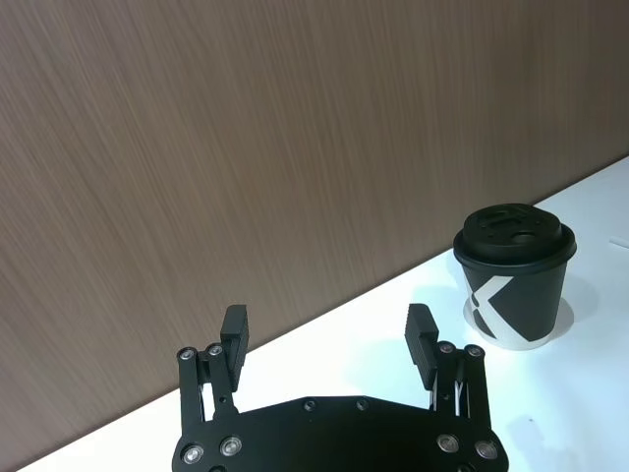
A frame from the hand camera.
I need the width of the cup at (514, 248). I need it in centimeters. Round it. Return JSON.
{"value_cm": 8}
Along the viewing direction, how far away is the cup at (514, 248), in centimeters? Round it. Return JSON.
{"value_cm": 29}
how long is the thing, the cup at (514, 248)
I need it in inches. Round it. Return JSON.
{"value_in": 5}
